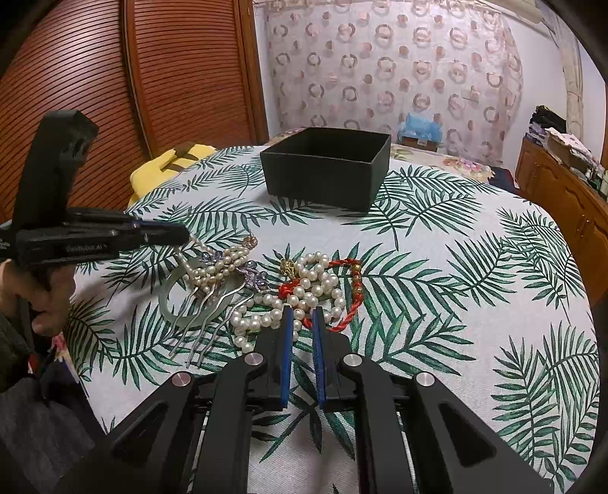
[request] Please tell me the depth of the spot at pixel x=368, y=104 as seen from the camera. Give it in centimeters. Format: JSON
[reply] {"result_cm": 169.3}
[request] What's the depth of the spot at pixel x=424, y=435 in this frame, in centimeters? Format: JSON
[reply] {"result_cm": 4.6}
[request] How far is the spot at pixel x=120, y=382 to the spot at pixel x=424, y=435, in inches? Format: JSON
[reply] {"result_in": 7.6}
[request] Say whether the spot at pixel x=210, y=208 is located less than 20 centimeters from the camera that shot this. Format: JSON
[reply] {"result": false}
